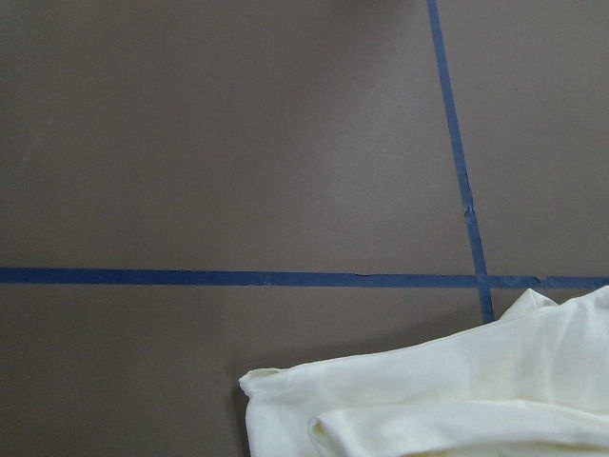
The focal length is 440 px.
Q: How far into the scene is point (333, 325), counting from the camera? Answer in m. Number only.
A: 0.309
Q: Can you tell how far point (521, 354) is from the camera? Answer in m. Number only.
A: 0.321
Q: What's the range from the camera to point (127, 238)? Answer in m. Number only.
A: 0.301
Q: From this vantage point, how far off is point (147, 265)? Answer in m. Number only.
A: 0.297
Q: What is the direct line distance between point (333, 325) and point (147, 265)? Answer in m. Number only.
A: 0.133
